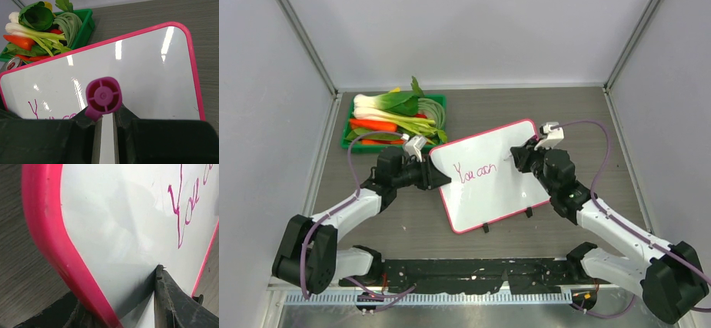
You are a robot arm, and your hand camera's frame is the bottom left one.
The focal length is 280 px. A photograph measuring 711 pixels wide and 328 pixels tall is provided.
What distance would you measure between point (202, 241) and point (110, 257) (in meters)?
0.198

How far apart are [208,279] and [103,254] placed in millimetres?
315

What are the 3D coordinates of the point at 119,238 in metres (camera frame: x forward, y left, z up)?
(0.097, -0.004, 0.003)

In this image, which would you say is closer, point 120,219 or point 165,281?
point 120,219

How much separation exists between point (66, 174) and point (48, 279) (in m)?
0.182

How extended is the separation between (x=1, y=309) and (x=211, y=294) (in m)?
0.272

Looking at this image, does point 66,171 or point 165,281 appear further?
point 165,281

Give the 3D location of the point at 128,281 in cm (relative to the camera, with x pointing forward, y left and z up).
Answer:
(11.5, -0.8, -1.4)

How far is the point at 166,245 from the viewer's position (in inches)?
5.99

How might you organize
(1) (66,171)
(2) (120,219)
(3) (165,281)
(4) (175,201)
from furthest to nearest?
(4) (175,201) → (3) (165,281) → (2) (120,219) → (1) (66,171)

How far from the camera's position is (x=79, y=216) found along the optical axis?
0.073 meters

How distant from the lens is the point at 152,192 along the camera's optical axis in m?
0.113

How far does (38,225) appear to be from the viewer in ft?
0.205

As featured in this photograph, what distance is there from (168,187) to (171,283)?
45mm

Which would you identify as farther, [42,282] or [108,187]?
[42,282]

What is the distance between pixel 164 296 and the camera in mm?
100

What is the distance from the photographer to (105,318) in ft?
0.330

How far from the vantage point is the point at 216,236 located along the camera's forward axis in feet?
1.295

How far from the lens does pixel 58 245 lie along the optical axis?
0.067 m

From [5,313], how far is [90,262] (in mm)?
155

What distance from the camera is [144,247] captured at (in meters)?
0.122

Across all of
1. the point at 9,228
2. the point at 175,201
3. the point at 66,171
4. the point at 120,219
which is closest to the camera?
the point at 66,171

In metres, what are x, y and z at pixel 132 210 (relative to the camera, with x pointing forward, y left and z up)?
(0.101, -0.008, 0.013)
